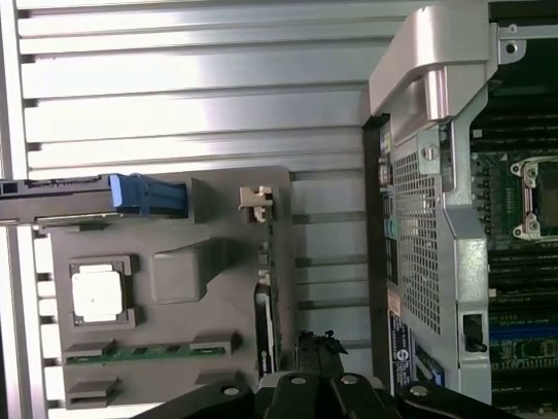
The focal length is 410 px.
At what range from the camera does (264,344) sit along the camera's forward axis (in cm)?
29.3

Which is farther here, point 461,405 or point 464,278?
point 464,278

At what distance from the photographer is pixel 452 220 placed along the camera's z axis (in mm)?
210

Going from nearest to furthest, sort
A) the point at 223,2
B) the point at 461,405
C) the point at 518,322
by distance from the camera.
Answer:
the point at 461,405 < the point at 518,322 < the point at 223,2

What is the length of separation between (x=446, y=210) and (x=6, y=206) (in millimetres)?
237

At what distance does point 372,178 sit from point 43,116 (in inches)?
11.97

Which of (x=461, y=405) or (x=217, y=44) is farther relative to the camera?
(x=217, y=44)

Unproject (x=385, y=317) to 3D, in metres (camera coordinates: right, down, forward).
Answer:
(0.095, 0.096, 0.353)

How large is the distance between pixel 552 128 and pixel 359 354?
26.6 cm

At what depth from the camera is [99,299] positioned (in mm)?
355

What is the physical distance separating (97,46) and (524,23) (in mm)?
346

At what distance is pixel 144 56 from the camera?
1.244 ft

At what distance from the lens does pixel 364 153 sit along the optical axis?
35.5 cm

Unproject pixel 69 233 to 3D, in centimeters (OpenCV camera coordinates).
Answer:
(-18.8, 2.2, 37.1)

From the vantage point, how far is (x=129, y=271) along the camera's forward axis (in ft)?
1.184

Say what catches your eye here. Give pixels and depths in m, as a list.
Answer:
- dark strip (262, 320): 0.293 m

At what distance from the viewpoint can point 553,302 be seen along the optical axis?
0.345 m

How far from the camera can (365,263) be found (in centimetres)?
37.1
